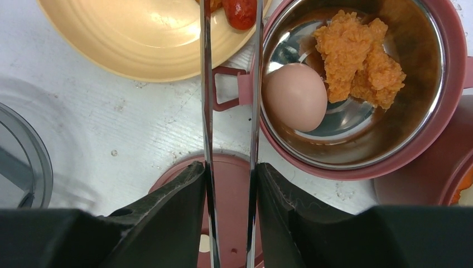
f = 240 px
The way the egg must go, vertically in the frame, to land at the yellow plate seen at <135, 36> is up.
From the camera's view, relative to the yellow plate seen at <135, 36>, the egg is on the right.
